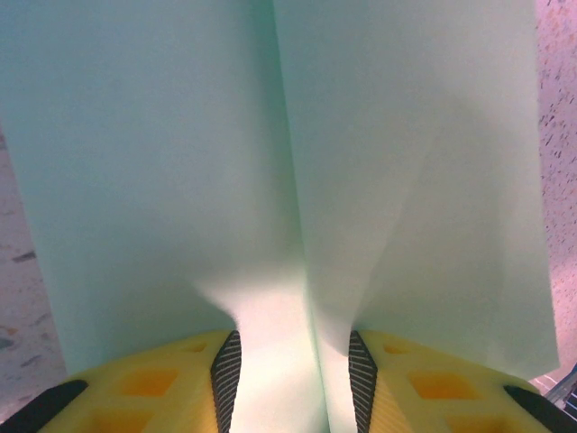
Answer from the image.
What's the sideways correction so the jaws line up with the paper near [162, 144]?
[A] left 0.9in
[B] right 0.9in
[A] left 0.9in
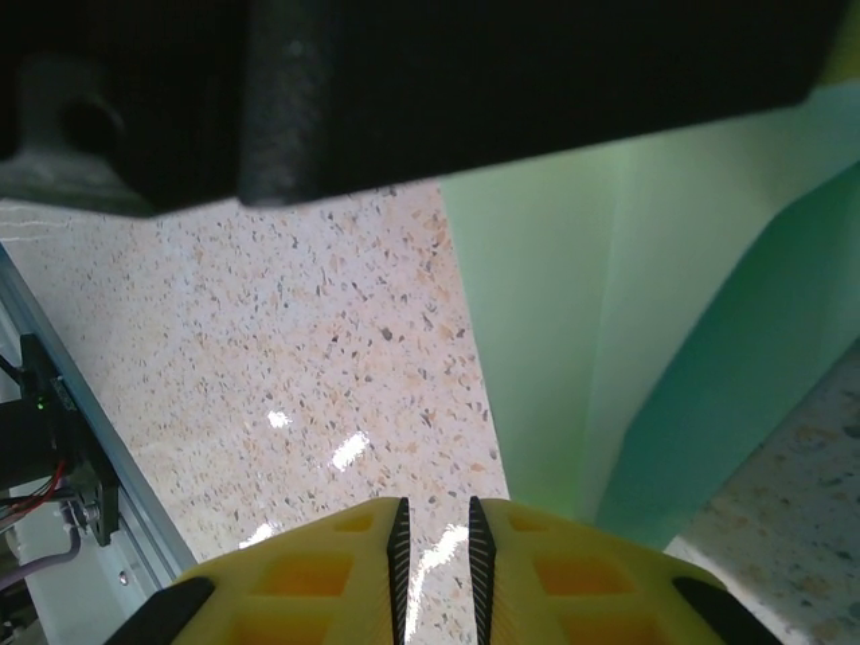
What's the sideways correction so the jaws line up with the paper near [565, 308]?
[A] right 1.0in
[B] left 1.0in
[A] right 1.0in
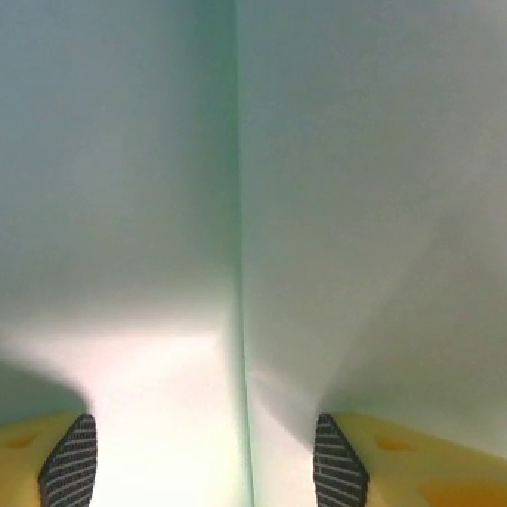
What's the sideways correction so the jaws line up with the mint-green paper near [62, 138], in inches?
Left 0.7in.
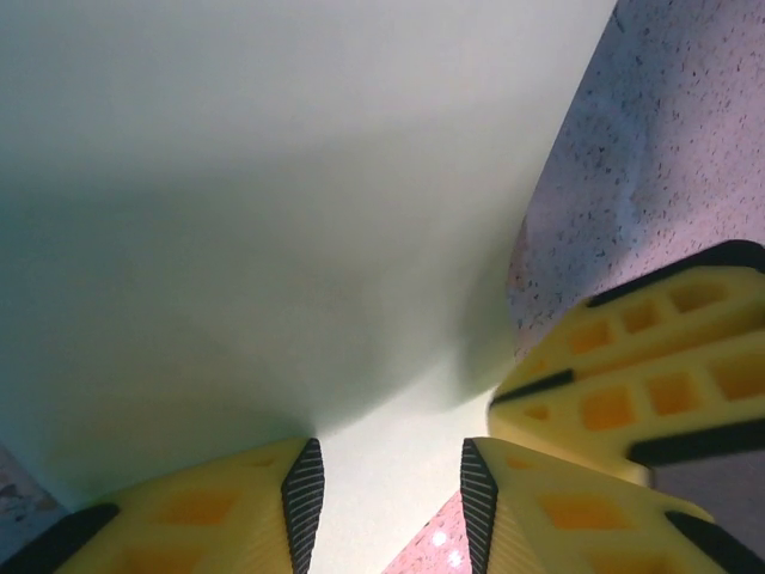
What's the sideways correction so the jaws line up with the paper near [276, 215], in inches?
Left 0.7in.
